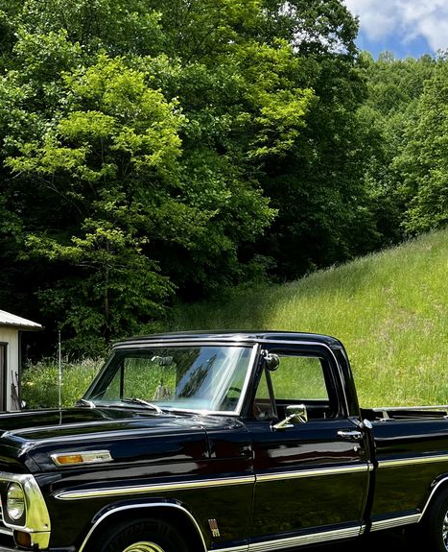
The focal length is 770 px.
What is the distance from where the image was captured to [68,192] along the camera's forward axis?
2367 cm

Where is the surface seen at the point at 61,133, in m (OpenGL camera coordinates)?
(-4.76, 4.16, -22.61)

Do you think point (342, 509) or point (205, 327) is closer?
point (342, 509)

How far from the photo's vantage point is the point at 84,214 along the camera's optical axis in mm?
25381

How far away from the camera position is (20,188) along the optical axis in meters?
27.0

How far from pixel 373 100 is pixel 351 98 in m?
22.9

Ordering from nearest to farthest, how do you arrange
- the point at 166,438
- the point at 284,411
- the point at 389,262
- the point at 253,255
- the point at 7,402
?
the point at 166,438
the point at 284,411
the point at 7,402
the point at 389,262
the point at 253,255

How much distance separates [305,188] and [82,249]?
52.3 feet

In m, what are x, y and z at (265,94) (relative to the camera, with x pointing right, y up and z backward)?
(1.60, 7.10, -30.69)

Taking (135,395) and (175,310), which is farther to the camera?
(175,310)

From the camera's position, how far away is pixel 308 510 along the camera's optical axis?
18.1ft

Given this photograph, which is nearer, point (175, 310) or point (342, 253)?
point (175, 310)

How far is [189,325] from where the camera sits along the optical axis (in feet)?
84.8

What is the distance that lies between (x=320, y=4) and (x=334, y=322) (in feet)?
67.5

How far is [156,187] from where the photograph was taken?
24.3 meters

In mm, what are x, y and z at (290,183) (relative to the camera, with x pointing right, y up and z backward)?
(3014, 4192, -35547)

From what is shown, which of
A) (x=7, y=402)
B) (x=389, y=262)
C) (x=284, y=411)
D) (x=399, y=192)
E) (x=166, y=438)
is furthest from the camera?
(x=399, y=192)

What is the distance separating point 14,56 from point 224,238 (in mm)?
9996

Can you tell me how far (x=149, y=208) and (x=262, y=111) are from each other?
9.57m

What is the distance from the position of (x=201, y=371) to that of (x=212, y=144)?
79.6ft

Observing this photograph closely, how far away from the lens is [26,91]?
79.4 feet

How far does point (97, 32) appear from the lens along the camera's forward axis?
25868mm

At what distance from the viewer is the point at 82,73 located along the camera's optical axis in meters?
23.2
